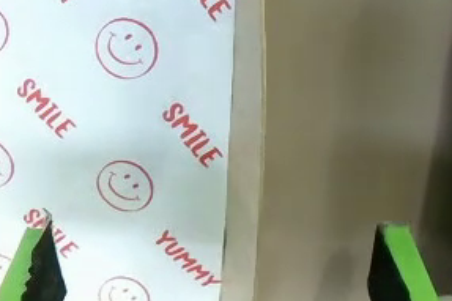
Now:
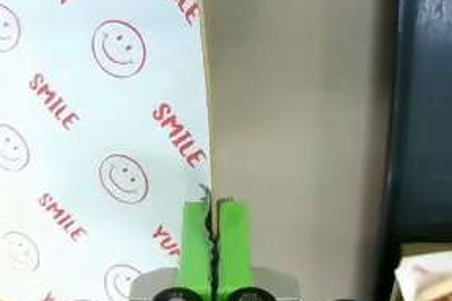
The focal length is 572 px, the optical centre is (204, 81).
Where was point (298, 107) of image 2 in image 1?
[275, 298]
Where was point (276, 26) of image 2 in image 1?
[237, 158]
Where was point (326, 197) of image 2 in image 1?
out of view
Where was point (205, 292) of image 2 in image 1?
on the gripper
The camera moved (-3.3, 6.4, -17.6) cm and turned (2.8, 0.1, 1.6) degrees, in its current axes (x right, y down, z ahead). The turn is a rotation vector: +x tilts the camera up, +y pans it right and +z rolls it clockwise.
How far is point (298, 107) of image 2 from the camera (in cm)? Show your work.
In image 1: (275, 298)
Lens distortion: too large to triangulate
Depth ~ 35.3 cm
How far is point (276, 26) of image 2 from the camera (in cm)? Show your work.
In image 1: (237, 158)
Lens distortion: small
With the camera's turn undone = (237, 158) rotated by (-2.8, -0.1, -1.6) degrees = (239, 186)
Parallax in y = 186 - 26 = 160 px
Pixels from centre = 186 - 81 = 105 px
Depth = (focal length * move down - pixels from centre * move ahead) / parallax = (572 * 6.4 - 105 * (-17.6)) / 160 = (3660.8 - (-1848)) / 160 = 5508.8 / 160 = 34.4 cm
